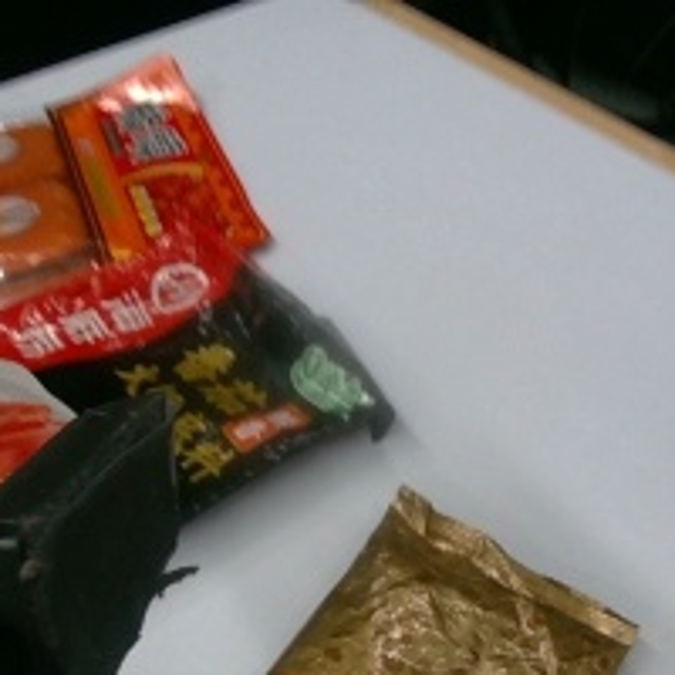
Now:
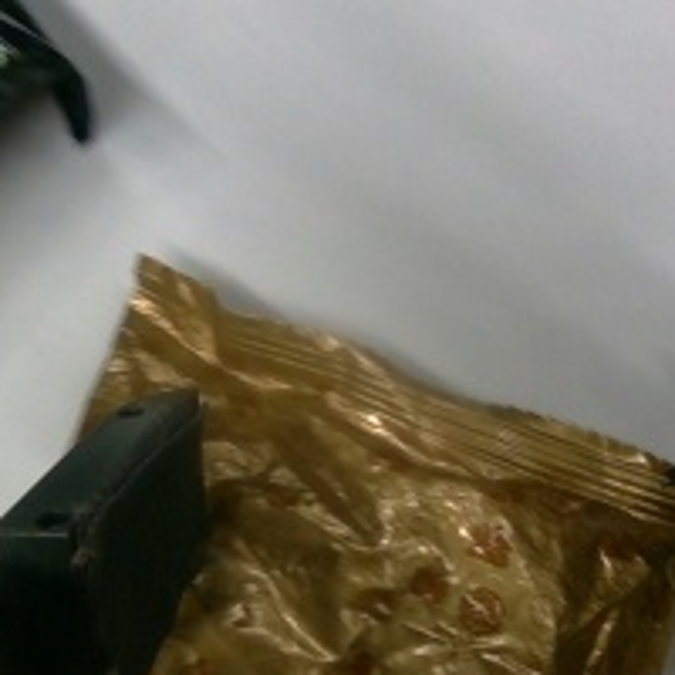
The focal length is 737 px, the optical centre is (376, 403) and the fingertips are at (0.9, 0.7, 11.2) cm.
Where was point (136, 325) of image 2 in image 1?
[391, 516]
